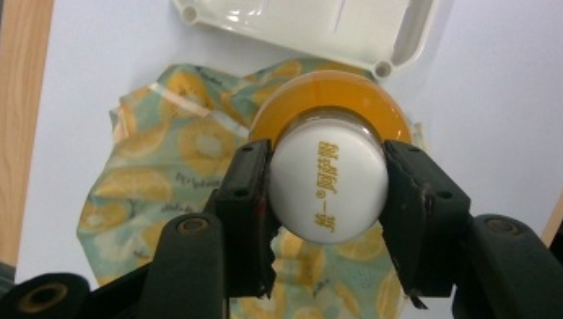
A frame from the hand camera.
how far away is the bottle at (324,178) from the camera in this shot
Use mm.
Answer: Roughly 92 mm.
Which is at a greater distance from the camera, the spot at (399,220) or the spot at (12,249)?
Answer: The spot at (12,249) is further away.
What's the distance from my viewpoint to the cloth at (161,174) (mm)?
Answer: Around 261 mm.
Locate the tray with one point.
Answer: (308,7)
